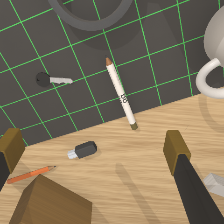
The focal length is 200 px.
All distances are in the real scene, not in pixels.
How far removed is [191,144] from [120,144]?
113mm

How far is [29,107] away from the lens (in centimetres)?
27.8

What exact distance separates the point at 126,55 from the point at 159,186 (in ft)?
0.826

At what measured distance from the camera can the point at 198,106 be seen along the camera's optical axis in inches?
11.33

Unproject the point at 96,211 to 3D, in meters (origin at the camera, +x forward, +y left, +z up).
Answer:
(0.400, 0.031, -0.203)

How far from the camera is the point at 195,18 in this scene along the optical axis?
22.9cm

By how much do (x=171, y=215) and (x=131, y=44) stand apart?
35.9cm

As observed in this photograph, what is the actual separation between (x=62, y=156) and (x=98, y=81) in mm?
147

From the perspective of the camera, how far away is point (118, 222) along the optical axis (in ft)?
1.378

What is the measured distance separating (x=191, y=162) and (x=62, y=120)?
0.754ft

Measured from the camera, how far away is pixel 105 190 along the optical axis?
370 millimetres

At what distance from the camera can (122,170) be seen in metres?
0.345

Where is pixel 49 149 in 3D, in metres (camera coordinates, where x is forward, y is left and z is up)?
(0.319, 0.102, -0.061)

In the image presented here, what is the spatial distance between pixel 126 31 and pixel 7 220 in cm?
44.1

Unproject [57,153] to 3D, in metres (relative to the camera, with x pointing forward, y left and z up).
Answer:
(0.324, 0.091, -0.069)

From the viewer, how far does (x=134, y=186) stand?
36.6 cm

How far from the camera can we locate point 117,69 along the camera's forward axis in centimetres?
25.5

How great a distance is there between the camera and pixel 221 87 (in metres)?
0.274
